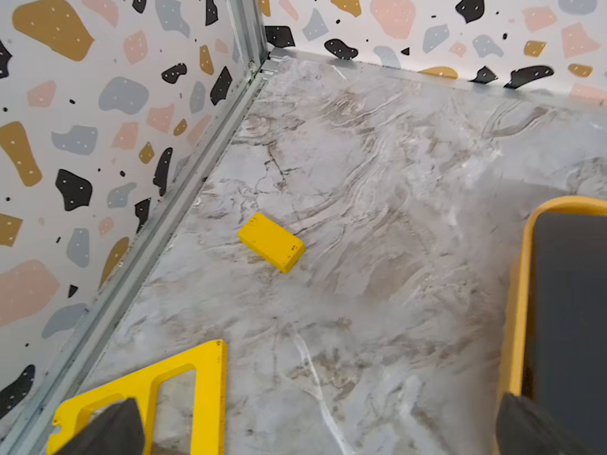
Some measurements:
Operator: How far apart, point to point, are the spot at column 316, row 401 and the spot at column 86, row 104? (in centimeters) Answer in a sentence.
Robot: The real-world distance between the spot at column 316, row 401 and the spot at column 86, row 104 is approximately 31.8 cm.
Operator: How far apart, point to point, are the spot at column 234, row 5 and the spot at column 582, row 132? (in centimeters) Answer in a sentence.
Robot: The real-world distance between the spot at column 234, row 5 and the spot at column 582, row 132 is approximately 45.6 cm.
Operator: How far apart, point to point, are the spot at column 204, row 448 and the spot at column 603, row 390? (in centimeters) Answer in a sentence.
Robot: The real-world distance between the spot at column 204, row 448 and the spot at column 603, row 390 is approximately 25.4 cm.
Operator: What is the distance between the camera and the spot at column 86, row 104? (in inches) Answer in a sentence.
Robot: In this image, the depth of the spot at column 86, row 104 is roughly 13.6 in.
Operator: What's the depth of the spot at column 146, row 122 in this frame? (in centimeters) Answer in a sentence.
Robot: In this image, the depth of the spot at column 146, row 122 is roughly 41.6 cm.
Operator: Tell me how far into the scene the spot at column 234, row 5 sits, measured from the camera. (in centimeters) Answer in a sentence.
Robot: From the lens, the spot at column 234, row 5 is about 48.7 cm away.
